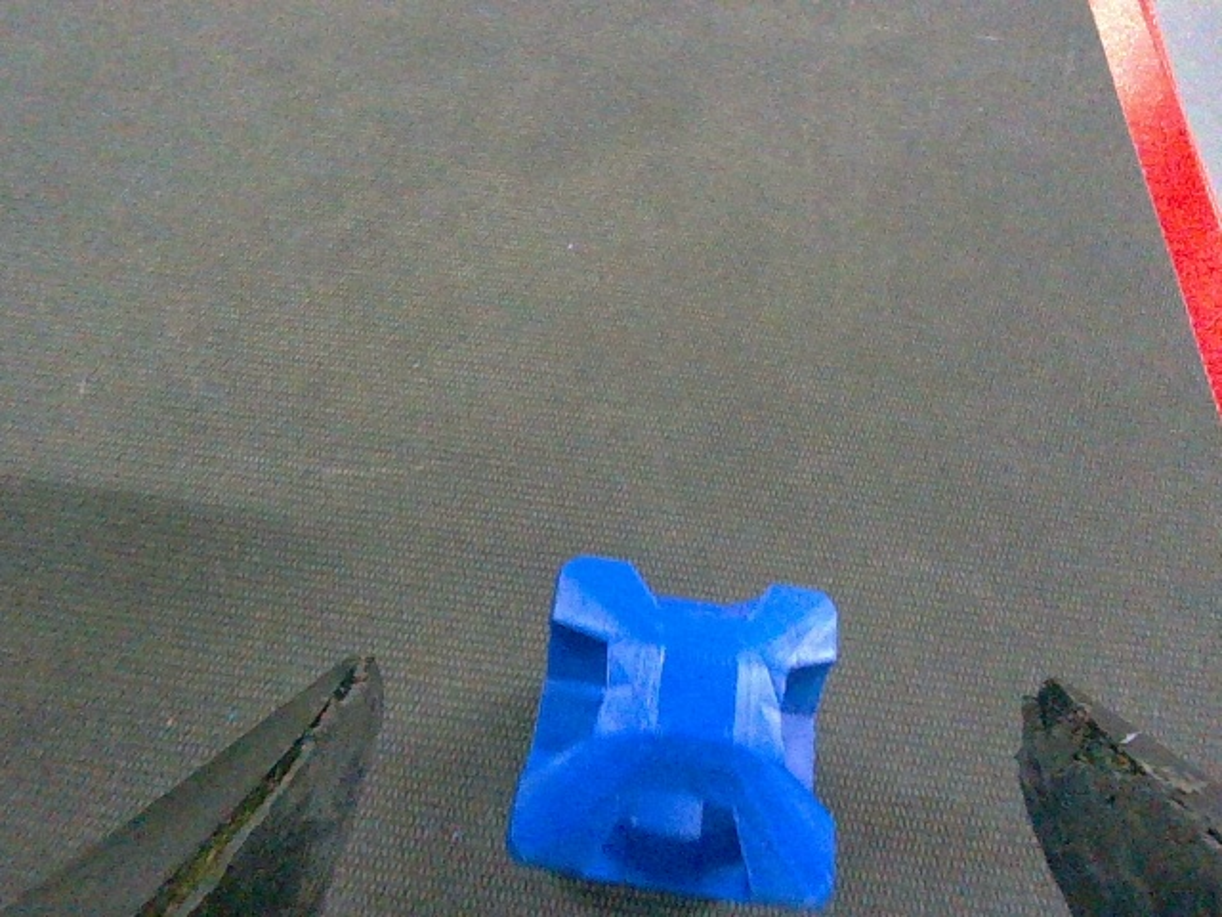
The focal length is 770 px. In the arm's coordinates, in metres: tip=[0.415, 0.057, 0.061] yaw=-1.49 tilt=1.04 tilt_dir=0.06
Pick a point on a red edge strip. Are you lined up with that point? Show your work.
Red edge strip: pixel (1177, 191)
Spot straight below the gripper: (684, 674)
Offset right in the image ≈ 0.192 m
Offset up in the image ≈ 0.200 m
Image right, in the arm's axes = (cos(yaw), sin(yaw)) = (cos(-1.49), sin(-1.49)) = (0.081, -0.997)
Image up, in the arm's axes = (-sin(yaw), cos(yaw)) = (0.997, 0.081)
Move = offset right × image right + offset up × image up = 0.192 × (0.081, -0.997) + 0.200 × (0.997, 0.081) = (0.215, -0.175) m
Goal = tip + move = (0.415, 0.057) + (0.215, -0.175) = (0.630, -0.118) m
Distance to move = √(0.215² + (-0.175)²) = 0.277 m
Lined up (within 0.02 m)? 0.277 ≥ 0.02, so no
